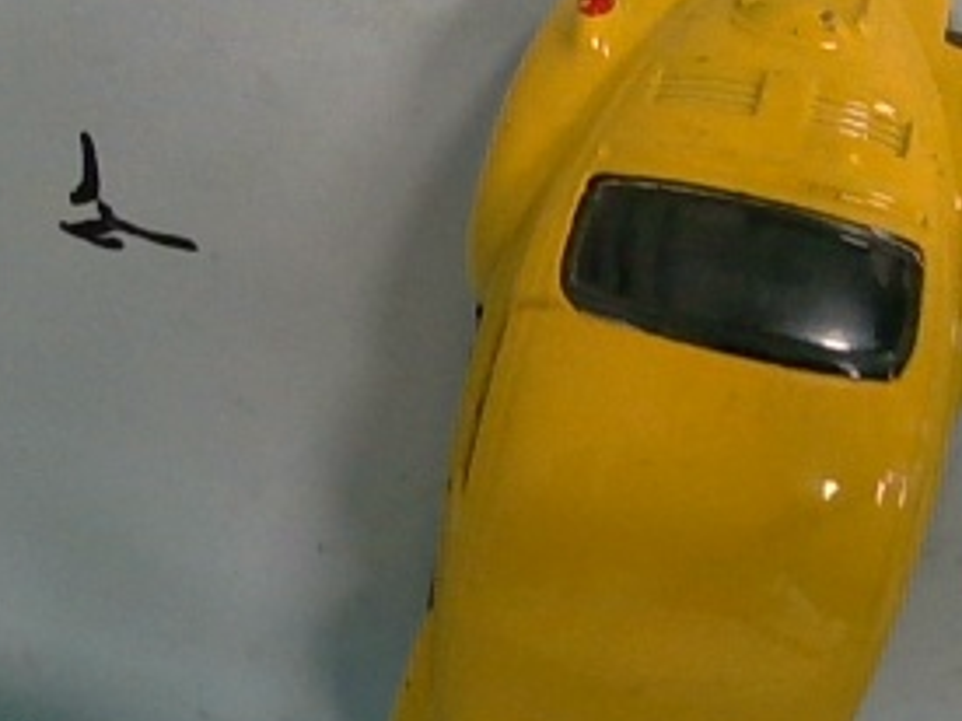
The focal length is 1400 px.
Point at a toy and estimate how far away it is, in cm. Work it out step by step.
Pixel: (753, 229)
Edges: (471, 364), (925, 519)
Apparent span = √((925 − 471)² + (519 − 364)²) = 480 px
Physical span ≈ 3.6 cm
Depth = focal length × physical span / apparent span = 1400 × 3.6 / 480 = 10.5 cm
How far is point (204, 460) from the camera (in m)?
0.153
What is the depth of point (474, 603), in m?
0.113
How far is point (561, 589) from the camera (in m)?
0.108
